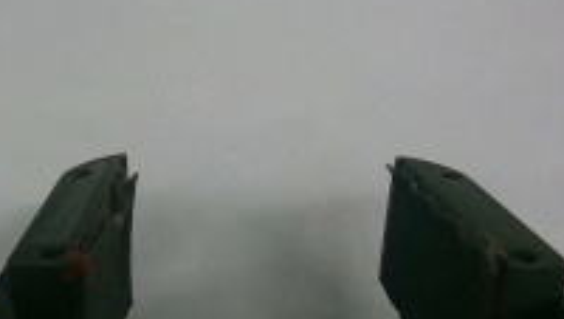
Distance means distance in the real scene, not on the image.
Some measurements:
The spot at pixel column 424, row 272 and the spot at pixel column 198, row 201 are 5.5 cm apart.
Along the camera's viewing axis, the spot at pixel column 534, row 21 is 17.6 cm out.
The distance from the camera to the spot at pixel column 424, row 272 is 8.7 cm.
Taking the spot at pixel column 145, row 309 as the reference, the spot at pixel column 500, row 71 is farther away by 5.1 cm.
The distance from the spot at pixel column 500, row 71 to the spot at pixel column 187, row 91 is 7.9 cm.
From where the picture was taken, the spot at pixel column 198, row 201 is about 12.6 cm away.
From the viewpoint of this photo, the spot at pixel column 376, row 151 is 14.1 cm away.
